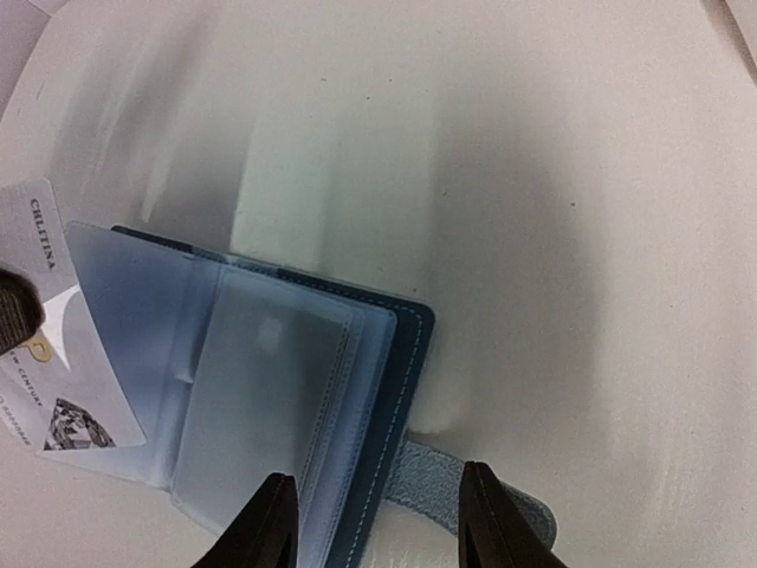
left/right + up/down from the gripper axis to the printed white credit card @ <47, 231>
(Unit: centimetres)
left 7.9 and up 6.5
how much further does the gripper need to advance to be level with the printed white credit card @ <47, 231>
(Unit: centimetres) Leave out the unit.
1.7
